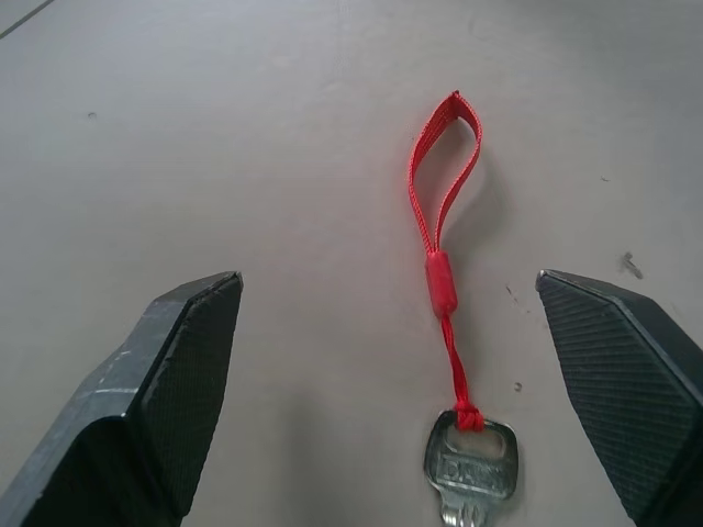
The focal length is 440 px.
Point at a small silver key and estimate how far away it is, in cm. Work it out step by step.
Position in the image: (475, 482)
Opposite edges: (424, 468), (517, 468)
Size in the image = 517 − 424 = 93 px
Real size ≈ 2.5 cm
Distance = focal length × real size ÷ size in the image = 440 × 2.5 ÷ 93 = 11.8 cm
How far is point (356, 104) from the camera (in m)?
0.159
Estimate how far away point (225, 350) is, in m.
0.089
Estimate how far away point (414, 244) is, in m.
0.139
